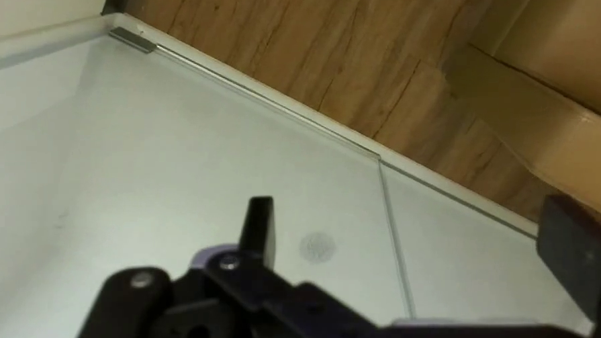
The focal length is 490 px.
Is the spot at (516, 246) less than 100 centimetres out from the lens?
no
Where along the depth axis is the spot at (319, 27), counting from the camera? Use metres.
roughly 1.273 metres
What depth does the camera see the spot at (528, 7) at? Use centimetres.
roughly 94.6 centimetres
